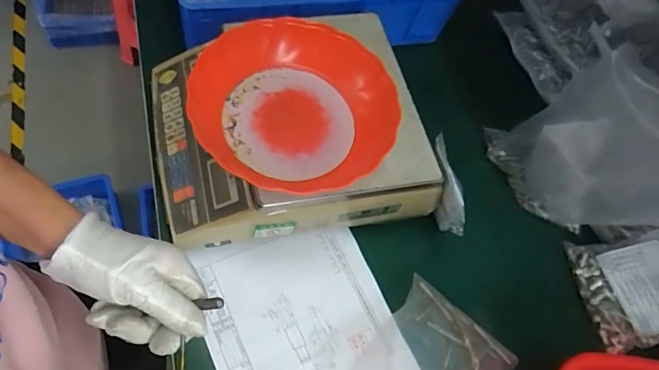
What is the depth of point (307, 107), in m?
0.456
